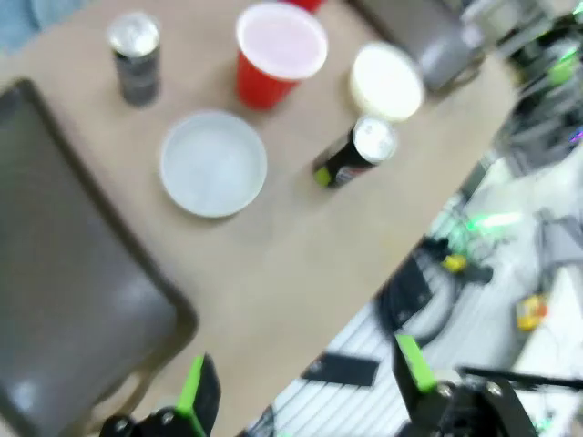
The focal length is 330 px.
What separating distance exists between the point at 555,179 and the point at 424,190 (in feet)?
1.146

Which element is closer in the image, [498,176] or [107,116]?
[107,116]

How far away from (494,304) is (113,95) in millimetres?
858

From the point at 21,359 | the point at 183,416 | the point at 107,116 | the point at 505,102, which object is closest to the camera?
the point at 183,416

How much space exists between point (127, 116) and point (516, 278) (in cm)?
91.2

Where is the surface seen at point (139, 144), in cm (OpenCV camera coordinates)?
(-16.2, -9.2, 34.0)

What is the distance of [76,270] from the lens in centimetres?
29.1

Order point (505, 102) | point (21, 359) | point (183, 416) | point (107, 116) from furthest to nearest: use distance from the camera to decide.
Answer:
point (505, 102) > point (107, 116) > point (21, 359) > point (183, 416)

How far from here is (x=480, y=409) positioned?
0.080m

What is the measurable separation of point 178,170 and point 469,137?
1.481 ft

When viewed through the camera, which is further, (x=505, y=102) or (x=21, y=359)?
(x=505, y=102)

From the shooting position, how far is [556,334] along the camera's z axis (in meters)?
0.715

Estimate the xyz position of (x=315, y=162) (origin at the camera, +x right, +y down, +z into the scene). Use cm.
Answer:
(3.7, -7.4, 38.0)

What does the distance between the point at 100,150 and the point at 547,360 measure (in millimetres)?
1122

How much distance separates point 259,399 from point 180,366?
0.092 meters

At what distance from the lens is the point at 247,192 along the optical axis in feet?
1.137

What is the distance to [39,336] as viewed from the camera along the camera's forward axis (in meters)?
0.261

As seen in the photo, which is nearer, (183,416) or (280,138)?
(183,416)

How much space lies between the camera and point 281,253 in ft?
1.174

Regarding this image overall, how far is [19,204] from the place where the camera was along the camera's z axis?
269 mm

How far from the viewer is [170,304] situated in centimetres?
32.7

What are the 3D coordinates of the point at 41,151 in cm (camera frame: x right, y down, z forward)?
(-26.7, -8.1, 28.8)

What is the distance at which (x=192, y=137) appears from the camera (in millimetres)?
336
